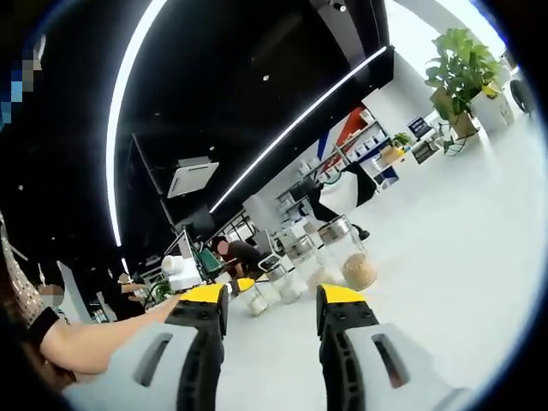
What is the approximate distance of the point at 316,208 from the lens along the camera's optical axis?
1.25 meters

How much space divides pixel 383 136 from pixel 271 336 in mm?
5022

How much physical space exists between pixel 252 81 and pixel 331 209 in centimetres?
250.5

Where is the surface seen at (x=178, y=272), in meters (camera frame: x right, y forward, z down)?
(-0.181, 0.301, 0.132)

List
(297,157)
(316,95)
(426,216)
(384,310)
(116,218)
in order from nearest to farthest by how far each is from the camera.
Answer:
1. (384,310)
2. (426,216)
3. (116,218)
4. (316,95)
5. (297,157)

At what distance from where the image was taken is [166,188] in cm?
317.1

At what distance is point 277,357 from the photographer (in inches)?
7.38

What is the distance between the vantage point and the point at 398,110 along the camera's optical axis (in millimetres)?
3443

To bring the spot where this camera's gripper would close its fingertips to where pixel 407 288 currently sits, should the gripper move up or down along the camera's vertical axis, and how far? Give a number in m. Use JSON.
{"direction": "down", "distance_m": 0.053}

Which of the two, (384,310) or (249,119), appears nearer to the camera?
(384,310)

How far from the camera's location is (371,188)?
99.8cm

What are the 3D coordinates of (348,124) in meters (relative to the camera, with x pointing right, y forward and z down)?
(2.259, 4.546, -2.339)

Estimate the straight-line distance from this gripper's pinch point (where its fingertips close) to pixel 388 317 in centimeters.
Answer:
14.5

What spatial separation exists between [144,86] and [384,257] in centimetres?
282.9

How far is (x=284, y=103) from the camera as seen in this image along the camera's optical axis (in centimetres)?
328.2

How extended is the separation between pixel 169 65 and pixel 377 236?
270.8cm

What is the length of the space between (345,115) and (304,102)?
1.84 meters

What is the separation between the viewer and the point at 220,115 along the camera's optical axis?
2.81m

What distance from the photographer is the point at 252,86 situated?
8.350 feet

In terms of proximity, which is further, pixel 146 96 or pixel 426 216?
pixel 146 96

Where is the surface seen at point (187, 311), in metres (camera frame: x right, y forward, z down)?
(-0.040, 0.068, 0.051)

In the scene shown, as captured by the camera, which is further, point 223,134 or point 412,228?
point 223,134

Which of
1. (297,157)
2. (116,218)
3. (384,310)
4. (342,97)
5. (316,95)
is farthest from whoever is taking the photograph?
(297,157)

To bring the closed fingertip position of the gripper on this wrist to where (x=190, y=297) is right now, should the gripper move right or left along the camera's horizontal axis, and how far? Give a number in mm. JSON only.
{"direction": "left", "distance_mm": 56}

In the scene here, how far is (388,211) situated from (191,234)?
1.99 meters

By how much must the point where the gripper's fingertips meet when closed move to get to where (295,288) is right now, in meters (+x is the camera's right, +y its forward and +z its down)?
(0.043, 0.243, 0.133)

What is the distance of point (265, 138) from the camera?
4133mm
